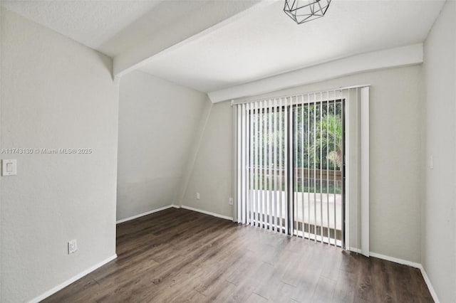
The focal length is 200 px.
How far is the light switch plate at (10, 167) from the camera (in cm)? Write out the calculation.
Opposite edges: (9, 159), (9, 175)
Actual size ~ 13.0 cm
Size in the image = 175 - 159 = 16 px
Distance = focal length * actual size / size in the image = 200 * 13.0 / 16 = 162.5 cm
